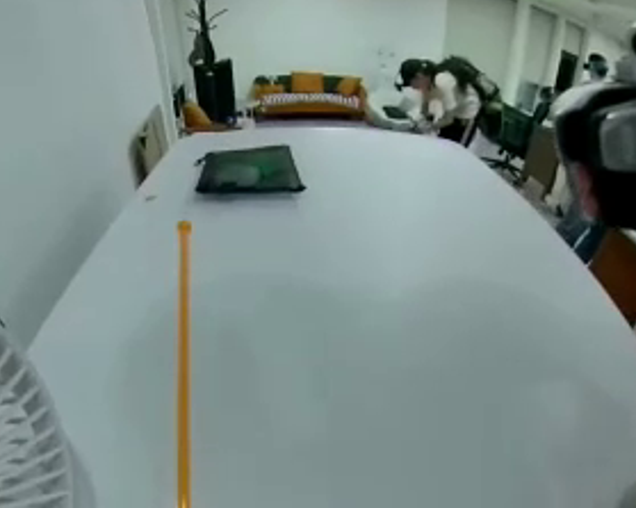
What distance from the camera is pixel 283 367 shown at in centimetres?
23.6

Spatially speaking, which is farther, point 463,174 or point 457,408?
point 463,174

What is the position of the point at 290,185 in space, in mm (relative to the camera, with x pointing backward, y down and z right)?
(-474, -90, -33)

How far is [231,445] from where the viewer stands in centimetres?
17.8

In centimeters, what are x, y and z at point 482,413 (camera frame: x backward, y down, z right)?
(-23.1, 10.2, 12.1)

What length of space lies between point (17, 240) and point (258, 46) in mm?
5875

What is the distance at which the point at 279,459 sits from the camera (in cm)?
17.7

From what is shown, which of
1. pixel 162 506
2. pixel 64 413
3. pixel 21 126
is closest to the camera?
pixel 162 506

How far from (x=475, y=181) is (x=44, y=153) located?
68.1 centimetres

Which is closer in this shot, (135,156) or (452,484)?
(452,484)

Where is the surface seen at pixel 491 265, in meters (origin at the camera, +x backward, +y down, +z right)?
(-0.399, 0.006, 0.191)

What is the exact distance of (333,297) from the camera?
310mm

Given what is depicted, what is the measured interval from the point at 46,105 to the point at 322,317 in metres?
0.52

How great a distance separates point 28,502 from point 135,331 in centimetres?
18.6

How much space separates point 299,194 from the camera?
1.589 feet

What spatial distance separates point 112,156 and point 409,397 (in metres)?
0.81

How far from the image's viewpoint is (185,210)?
0.43 meters

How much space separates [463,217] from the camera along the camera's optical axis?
49.0 centimetres

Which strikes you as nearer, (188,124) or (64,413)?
(64,413)

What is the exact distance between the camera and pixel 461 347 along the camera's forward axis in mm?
282

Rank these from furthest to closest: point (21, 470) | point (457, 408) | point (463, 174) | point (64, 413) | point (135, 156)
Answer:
point (135, 156) → point (463, 174) → point (457, 408) → point (64, 413) → point (21, 470)

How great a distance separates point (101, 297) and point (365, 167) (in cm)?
45.7

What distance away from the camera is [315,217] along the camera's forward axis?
0.43m
